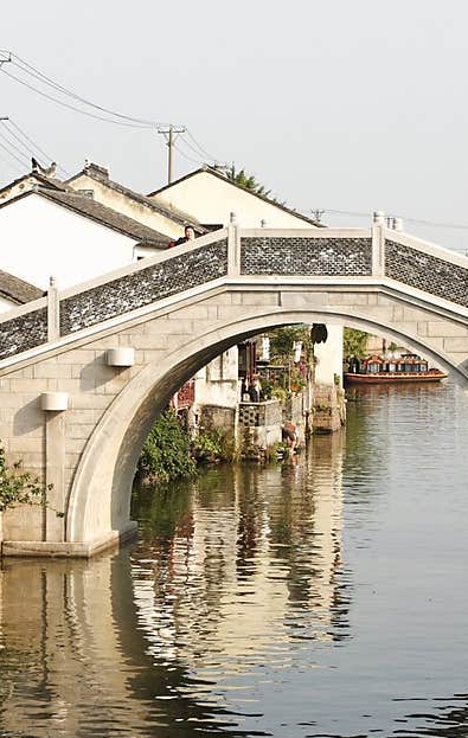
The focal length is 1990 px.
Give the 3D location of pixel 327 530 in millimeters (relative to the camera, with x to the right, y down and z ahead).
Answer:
(2197, 3782, 46614)

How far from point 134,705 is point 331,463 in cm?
3830

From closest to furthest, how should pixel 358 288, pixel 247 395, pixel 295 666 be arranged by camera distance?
pixel 295 666 < pixel 358 288 < pixel 247 395

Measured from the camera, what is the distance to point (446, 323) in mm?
38770

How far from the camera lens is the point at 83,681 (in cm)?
2837

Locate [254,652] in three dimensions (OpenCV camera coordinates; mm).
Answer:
(322, 4471, 31234)

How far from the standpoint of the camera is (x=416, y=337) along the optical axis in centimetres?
3886

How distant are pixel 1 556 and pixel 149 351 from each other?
5215 mm

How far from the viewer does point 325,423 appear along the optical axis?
79314 mm

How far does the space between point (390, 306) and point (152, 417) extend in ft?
23.9

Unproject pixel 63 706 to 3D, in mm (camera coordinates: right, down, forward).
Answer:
(-2289, 4537, 26440)

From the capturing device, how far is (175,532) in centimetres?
4632

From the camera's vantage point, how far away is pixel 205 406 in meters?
65.4

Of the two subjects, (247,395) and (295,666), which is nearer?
(295,666)

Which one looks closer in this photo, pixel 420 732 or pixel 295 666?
pixel 420 732

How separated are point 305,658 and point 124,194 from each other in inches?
1742

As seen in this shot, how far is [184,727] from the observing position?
2535 cm

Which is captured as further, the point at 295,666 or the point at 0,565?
the point at 0,565

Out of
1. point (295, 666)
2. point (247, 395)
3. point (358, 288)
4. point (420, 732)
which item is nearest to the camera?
point (420, 732)

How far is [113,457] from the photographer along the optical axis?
42041 millimetres

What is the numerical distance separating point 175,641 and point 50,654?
2.61 m

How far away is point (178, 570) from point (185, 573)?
0.58 meters

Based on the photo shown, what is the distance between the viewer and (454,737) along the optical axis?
24513 millimetres
